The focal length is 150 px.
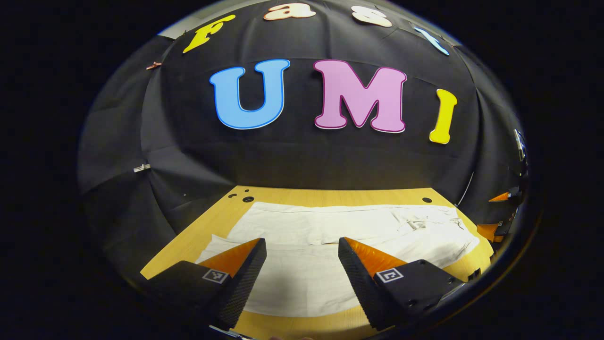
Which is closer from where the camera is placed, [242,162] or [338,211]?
[338,211]

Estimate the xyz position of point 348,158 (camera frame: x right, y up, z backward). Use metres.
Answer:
(0.175, 0.065, -0.543)

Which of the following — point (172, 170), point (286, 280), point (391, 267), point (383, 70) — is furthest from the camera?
point (172, 170)

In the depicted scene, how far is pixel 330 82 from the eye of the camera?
0.393 metres

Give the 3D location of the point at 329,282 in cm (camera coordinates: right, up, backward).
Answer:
(5.9, -26.3, -23.8)

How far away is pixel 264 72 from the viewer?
0.385 metres

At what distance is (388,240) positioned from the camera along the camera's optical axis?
1.139 ft

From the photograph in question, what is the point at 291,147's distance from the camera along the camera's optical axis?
548mm

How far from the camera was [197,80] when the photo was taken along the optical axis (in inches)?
15.41

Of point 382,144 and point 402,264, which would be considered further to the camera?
point 382,144

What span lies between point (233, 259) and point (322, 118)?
0.483m

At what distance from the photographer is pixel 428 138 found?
428 mm

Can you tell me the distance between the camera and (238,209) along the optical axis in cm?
53.3

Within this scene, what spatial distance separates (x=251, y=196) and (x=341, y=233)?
1.390ft

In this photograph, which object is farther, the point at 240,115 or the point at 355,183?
the point at 355,183

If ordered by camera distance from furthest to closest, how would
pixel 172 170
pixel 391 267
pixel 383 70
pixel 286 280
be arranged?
pixel 172 170, pixel 383 70, pixel 286 280, pixel 391 267

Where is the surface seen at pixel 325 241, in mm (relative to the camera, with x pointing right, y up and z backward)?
(64, -210, -374)

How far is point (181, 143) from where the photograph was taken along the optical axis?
1.860ft

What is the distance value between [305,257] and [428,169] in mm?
637

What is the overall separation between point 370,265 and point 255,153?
0.575 meters

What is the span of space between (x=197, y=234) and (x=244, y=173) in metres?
0.374

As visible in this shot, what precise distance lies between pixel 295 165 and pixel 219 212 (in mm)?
371

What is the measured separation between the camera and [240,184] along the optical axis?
2.340ft
